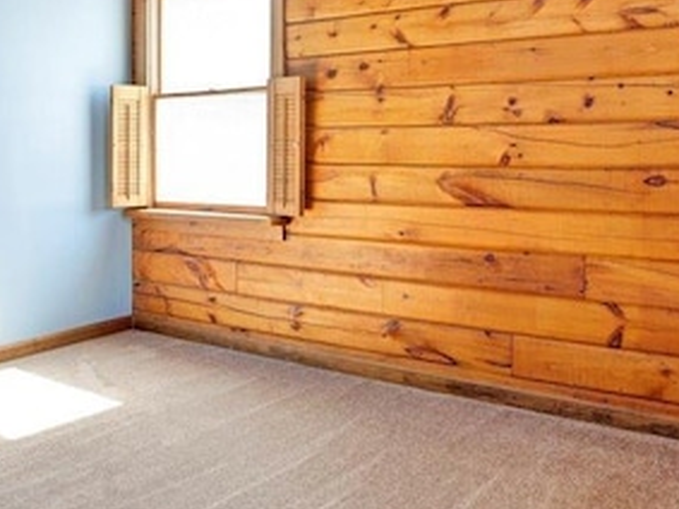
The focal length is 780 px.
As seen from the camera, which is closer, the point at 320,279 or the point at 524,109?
the point at 524,109

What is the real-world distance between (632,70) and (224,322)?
2315 millimetres

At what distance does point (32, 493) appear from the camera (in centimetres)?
236

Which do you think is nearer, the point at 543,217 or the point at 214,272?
the point at 543,217

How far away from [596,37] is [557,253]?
837 mm

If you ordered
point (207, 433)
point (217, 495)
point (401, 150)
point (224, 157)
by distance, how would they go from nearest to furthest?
1. point (217, 495)
2. point (207, 433)
3. point (401, 150)
4. point (224, 157)

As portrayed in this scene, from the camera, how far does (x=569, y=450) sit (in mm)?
2884

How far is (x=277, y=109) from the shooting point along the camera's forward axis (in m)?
3.72

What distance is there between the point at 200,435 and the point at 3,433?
29.3 inches

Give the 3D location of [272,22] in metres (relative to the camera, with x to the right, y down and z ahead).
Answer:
(-0.34, -1.15, 3.78)

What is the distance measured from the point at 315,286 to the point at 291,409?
0.78 metres

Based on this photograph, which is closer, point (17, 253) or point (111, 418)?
point (111, 418)

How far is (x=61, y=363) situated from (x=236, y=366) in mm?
866

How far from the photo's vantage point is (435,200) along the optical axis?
3.44 metres

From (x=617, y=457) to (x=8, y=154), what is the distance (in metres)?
2.97

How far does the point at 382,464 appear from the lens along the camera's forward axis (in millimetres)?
2695

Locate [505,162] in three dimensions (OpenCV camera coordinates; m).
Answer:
(0.66, -0.38, 3.27)

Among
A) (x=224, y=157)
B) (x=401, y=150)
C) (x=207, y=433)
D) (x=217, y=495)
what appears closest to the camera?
(x=217, y=495)

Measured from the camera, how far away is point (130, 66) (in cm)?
433

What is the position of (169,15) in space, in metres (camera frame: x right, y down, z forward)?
(-0.98, -1.36, 4.29)

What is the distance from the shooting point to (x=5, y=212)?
12.2ft

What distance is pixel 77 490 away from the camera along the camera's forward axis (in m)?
2.39

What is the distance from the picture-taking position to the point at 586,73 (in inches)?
121
